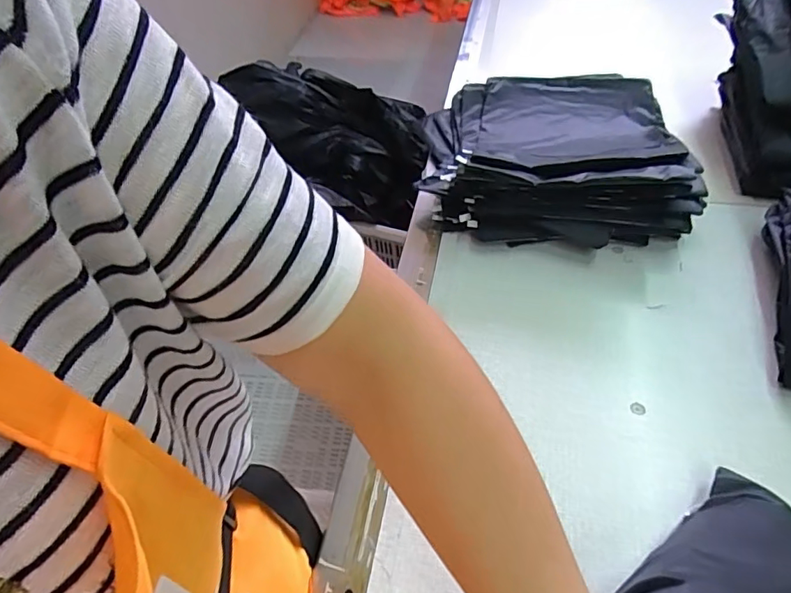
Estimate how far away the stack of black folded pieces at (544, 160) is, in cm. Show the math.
Opposite edges: (417, 187), (704, 178)
Physical span ~ 43.6 cm
Span in pixels = sqrt((704 - 417)**2 + (187 - 178)**2) = 287 px
Focal length ~ 520 px
Distance from the camera = focal length * physical span / span in pixels = 520 * 43.6 / 287 = 79.0 cm
